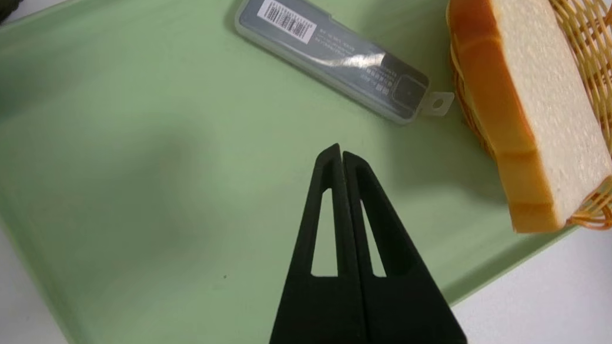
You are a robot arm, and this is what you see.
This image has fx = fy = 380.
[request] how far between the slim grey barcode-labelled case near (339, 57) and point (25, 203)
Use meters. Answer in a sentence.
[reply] The 3D distance between the slim grey barcode-labelled case near (339, 57) and point (25, 203) comes to 0.202 m.
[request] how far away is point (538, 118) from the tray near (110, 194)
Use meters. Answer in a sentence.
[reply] The distance from the tray near (110, 194) to point (538, 118) is 0.234 m.
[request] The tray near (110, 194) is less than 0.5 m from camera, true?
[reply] Yes
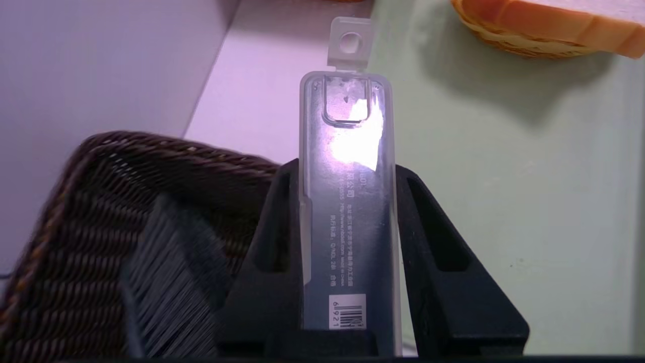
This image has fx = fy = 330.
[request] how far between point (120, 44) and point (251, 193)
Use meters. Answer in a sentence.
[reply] The 3D distance between point (120, 44) and point (251, 193) comes to 0.162 m.
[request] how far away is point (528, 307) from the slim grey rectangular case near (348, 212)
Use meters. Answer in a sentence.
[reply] The distance from the slim grey rectangular case near (348, 212) to point (528, 307) is 0.231 m.
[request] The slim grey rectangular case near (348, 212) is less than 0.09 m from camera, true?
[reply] No
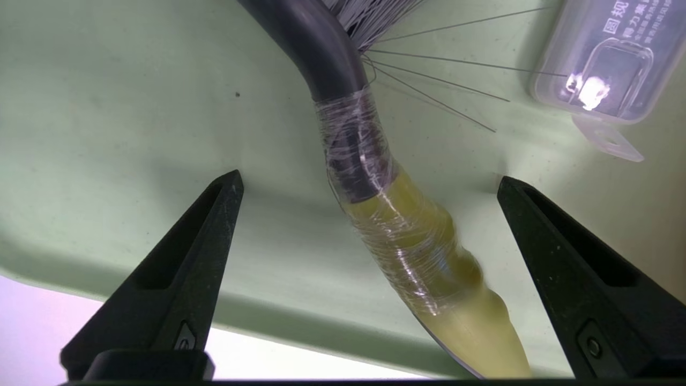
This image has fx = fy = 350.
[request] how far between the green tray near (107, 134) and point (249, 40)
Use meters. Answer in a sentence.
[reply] The 3D distance between the green tray near (107, 134) and point (249, 40) comes to 0.060 m.
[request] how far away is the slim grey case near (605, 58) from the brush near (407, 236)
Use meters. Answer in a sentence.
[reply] The distance from the brush near (407, 236) to the slim grey case near (605, 58) is 0.089 m.
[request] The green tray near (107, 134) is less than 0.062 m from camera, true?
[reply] No
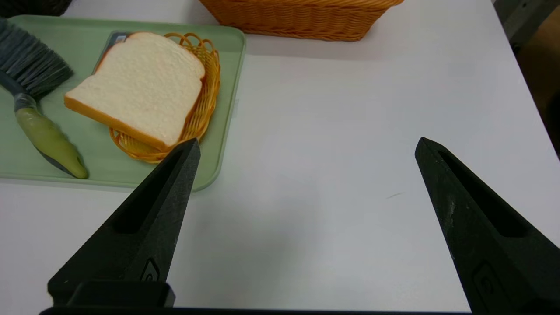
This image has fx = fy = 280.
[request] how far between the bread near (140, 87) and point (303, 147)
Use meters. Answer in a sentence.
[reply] The 3D distance between the bread near (140, 87) and point (303, 147) comes to 0.188 m.
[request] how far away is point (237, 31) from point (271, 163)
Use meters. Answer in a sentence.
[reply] The distance from point (271, 163) to point (237, 31) is 0.218 m.
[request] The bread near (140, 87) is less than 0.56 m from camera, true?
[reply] Yes
